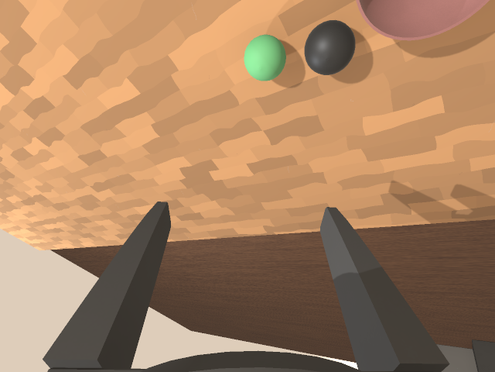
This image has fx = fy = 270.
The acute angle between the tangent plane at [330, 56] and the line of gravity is 80 deg.
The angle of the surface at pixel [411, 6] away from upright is 34 deg.
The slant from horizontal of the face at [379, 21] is 72 deg.
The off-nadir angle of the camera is 52 deg.
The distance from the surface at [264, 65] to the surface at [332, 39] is 60 mm.
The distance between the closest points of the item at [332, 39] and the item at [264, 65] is 18 mm.
